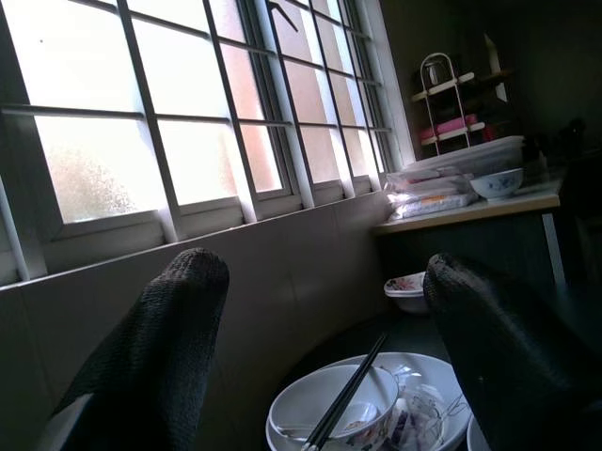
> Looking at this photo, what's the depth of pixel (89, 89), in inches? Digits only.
21.4
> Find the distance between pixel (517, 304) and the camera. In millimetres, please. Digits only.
69
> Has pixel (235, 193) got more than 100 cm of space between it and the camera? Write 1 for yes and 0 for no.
0
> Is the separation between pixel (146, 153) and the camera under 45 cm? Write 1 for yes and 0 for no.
0
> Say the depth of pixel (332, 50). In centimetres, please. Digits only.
113.5
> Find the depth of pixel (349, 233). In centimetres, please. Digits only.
88.6
